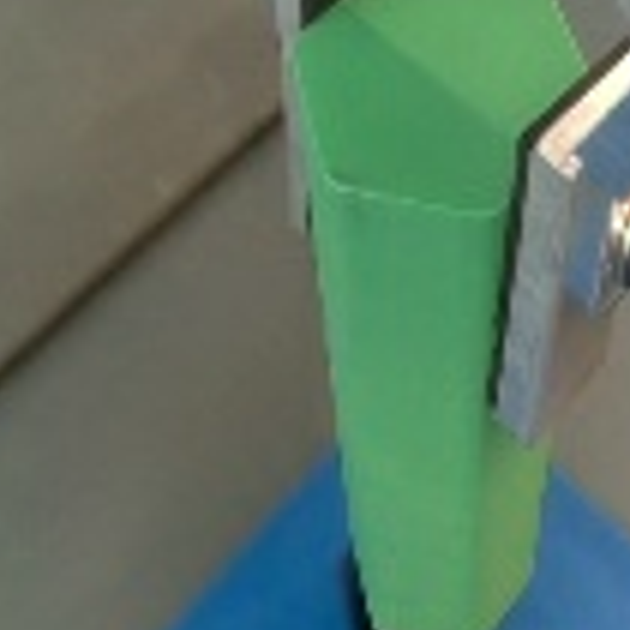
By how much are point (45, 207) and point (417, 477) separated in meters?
0.25

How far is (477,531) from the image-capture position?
16.1 cm

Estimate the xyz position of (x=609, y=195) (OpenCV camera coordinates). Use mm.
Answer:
(35, -10, 111)

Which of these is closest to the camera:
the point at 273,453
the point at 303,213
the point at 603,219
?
the point at 603,219

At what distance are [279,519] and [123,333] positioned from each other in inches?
5.20

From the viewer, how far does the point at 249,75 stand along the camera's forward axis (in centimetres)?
42.0

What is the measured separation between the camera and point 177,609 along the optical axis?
0.31 metres

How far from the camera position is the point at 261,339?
14.33 inches

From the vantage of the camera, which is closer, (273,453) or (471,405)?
(471,405)

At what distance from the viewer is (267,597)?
0.25 metres

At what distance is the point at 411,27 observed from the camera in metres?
0.14

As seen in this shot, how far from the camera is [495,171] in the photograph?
122mm

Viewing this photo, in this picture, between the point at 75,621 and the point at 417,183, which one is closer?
the point at 417,183

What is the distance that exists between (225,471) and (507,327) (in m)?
0.22

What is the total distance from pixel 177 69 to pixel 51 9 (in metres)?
0.05

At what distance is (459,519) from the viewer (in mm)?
160

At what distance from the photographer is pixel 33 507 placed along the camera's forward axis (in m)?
0.34

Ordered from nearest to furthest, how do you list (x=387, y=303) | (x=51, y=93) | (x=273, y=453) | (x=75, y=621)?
(x=387, y=303) → (x=75, y=621) → (x=273, y=453) → (x=51, y=93)

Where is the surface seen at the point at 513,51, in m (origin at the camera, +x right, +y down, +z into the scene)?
(0.028, -0.028, 0.135)

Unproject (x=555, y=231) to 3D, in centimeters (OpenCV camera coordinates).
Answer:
(3.0, -0.8, 11.6)

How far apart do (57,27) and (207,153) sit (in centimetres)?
7.0

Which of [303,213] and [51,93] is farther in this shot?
[51,93]

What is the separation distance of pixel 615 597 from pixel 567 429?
92 millimetres
